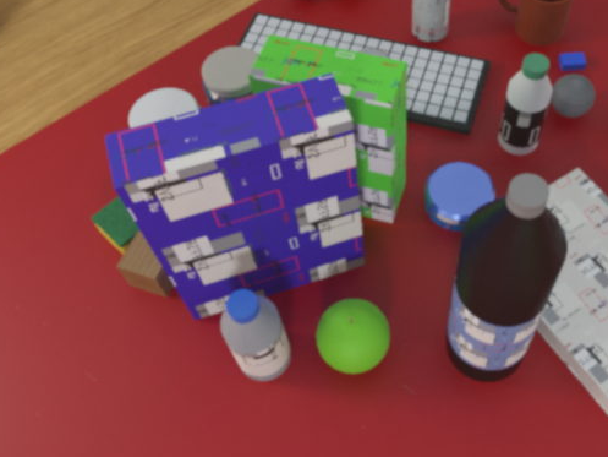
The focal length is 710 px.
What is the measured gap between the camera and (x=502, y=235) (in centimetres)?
53.6

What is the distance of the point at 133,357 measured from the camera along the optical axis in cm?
81.8

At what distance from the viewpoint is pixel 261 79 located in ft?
2.338

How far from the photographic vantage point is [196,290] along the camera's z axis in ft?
2.549

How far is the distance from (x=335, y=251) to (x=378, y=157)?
0.118m

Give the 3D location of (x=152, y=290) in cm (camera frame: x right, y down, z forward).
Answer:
(-17.4, 7.2, 85.0)

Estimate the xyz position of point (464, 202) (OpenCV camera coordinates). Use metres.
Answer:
(0.190, -0.030, 0.829)

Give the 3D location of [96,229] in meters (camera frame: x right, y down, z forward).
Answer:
(-0.255, 0.001, 0.910)

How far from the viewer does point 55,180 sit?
95.6 centimetres

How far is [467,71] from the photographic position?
959 mm

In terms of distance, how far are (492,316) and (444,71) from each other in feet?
1.506

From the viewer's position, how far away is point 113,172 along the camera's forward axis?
0.607 m

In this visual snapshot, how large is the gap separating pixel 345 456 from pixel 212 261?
0.242 meters

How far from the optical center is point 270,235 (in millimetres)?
728

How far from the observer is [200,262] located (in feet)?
2.401
